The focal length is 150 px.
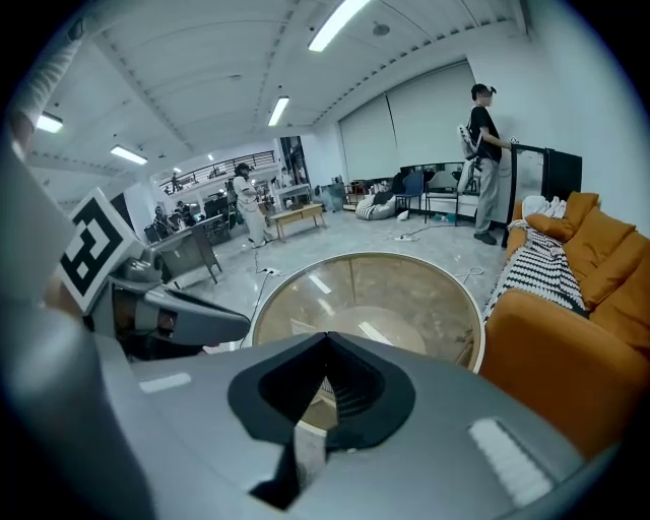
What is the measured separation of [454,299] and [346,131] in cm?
446.0

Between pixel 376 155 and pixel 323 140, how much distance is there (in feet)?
6.36

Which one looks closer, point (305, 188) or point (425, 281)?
point (425, 281)

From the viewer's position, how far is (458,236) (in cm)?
145.9

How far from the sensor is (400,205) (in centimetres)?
268.0

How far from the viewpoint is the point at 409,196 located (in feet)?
7.24

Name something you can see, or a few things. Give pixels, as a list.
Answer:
- striped cushion (538,269)

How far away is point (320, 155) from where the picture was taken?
4288 mm

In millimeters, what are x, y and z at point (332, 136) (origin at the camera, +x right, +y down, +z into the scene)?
(147, -3289, 3518)

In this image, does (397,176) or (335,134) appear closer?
(397,176)

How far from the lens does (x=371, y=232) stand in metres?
2.12

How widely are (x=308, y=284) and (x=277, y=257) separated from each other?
1.46m

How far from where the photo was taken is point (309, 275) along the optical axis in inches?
24.26

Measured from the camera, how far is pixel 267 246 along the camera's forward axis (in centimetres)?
248.4

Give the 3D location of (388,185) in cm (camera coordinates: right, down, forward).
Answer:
(128.6, -151.9, 291.4)

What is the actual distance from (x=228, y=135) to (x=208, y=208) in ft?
7.46

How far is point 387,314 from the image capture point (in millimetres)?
598

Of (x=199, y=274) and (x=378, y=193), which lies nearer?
(x=199, y=274)
